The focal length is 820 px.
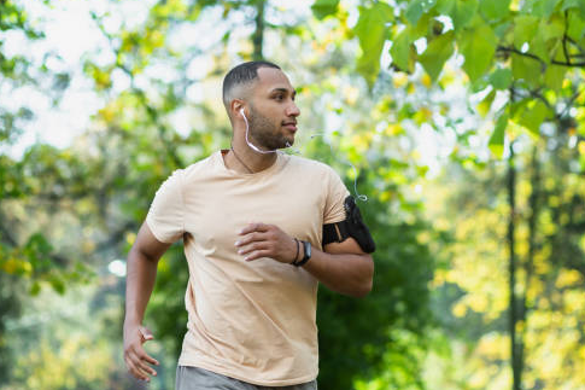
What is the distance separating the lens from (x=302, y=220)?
11.4 ft

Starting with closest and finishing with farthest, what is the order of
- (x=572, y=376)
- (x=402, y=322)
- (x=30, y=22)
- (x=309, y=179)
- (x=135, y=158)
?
(x=309, y=179) → (x=30, y=22) → (x=135, y=158) → (x=402, y=322) → (x=572, y=376)

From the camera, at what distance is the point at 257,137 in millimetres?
3575

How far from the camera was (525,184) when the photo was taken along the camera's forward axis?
19370mm

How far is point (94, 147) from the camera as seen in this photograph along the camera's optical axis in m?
14.8

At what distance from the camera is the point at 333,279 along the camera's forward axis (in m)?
3.36

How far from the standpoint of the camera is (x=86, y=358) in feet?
116

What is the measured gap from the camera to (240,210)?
3.49m

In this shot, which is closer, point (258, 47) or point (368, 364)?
point (258, 47)

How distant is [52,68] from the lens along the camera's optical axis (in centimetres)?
1112

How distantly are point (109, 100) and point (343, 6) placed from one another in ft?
14.7

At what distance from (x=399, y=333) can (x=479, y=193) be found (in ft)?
17.0

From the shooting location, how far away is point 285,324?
3.44 m

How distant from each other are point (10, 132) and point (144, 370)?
932 centimetres

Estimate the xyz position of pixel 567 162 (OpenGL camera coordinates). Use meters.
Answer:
(5.92, 0.70, -17.64)

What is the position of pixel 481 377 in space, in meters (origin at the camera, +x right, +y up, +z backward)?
(4.50, -4.32, -19.39)

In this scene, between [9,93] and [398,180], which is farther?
[9,93]

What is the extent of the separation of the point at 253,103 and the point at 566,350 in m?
16.4

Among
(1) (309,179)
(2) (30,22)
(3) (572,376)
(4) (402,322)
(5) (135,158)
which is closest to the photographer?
(1) (309,179)

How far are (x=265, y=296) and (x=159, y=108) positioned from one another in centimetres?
825

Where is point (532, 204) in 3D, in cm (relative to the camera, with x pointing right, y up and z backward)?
(526, -21, -1796)

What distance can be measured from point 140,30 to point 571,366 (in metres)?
12.8

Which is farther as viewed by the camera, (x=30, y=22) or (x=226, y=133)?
(x=226, y=133)
